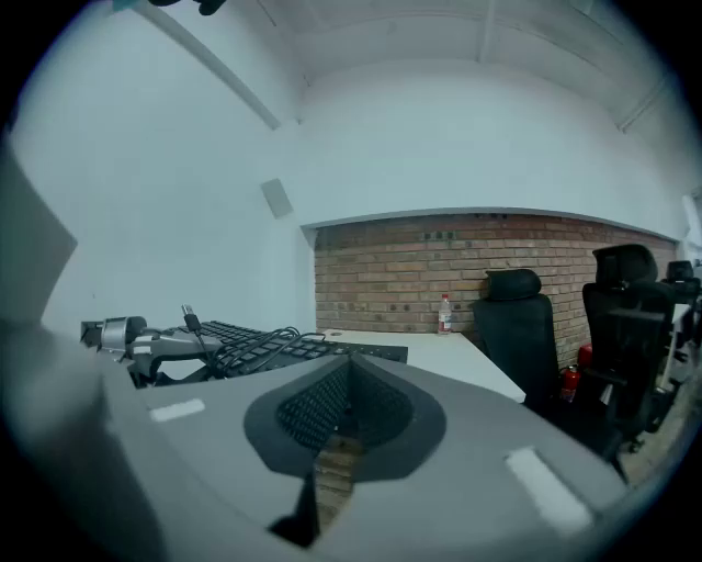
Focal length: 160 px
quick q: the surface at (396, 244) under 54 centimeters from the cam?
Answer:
No.
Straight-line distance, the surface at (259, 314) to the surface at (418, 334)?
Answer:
Just about 106.7 centimeters.
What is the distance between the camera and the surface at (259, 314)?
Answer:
Looks like 100.1 centimeters.
